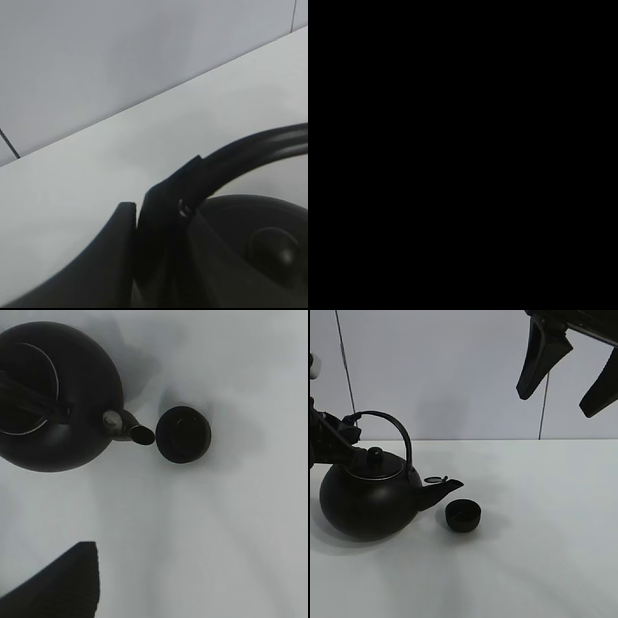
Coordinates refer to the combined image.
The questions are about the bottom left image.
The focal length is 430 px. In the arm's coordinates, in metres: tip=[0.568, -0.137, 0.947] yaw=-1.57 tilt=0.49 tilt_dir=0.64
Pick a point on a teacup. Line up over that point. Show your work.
Teacup: at (183, 435)
Spot straight below the gripper: (289, 519)
Gap right in the picture: about -0.079 m
Gap up in the picture: about 0.068 m
Picture right, in the arm's axes = (cos(yaw), sin(yaw)) = (cos(-1.57), sin(-1.57)) = (0.001, -1.000)
Picture up, in the arm's axes = (-sin(yaw), cos(yaw)) = (1.000, 0.001)
Move = gap right * picture right + gap up * picture up = -0.079 * (0.001, -1.000) + 0.068 * (1.000, 0.001) = (0.068, 0.079) m
Target = tip + move = (0.568, -0.137) + (0.068, 0.079) = (0.636, -0.058) m
Length of the move = sqrt(0.068^2 + 0.079^2) = 0.104 m
Already lined up (within 0.02 m)? 0.104 >= 0.02, so no
